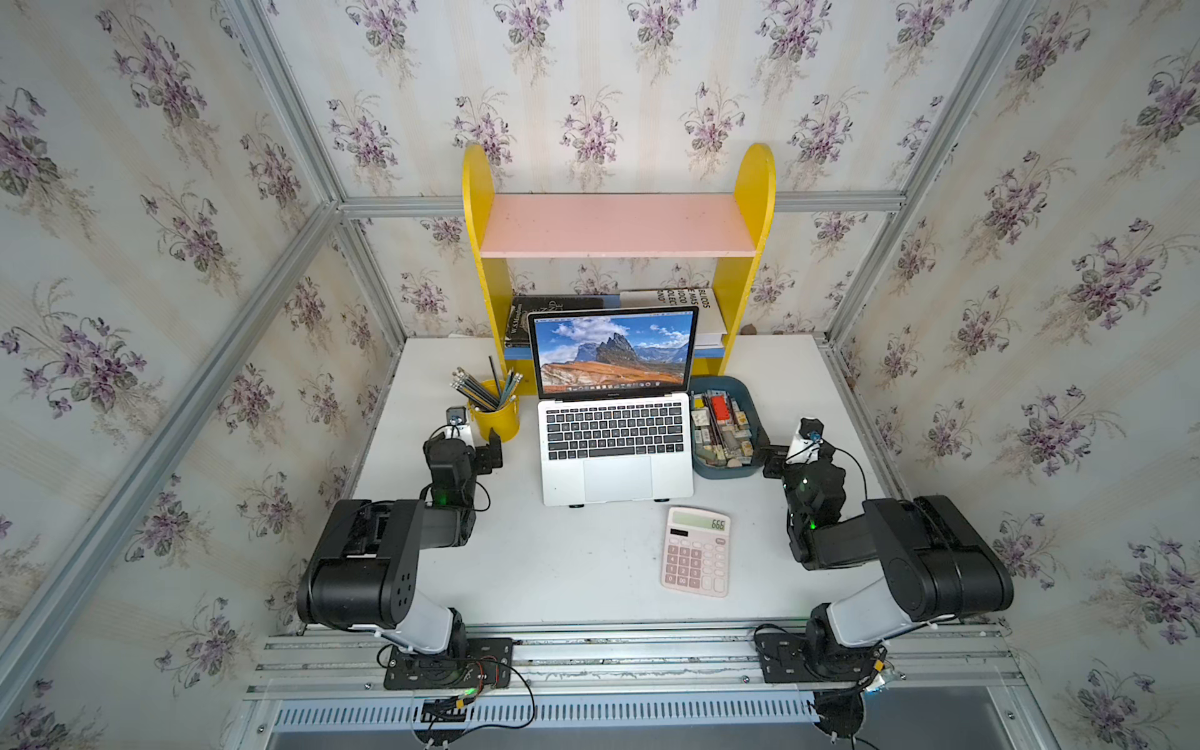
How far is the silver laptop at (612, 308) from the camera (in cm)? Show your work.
Edge pixels: (528, 311), (697, 304)
Actual size: about 29.3 cm
Apparent size = sqrt((697 - 528)^2 + (311 - 304)^2) = 169 px
Focal length: about 460 px
Distance = focal length * actual size / apparent size = 460 * 29.3 / 169 = 79.8 cm
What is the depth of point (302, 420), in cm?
89.1
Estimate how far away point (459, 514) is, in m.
0.697
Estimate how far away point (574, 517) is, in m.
0.910
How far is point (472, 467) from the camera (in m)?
0.817
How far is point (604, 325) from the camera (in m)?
0.805
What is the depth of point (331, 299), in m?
0.962
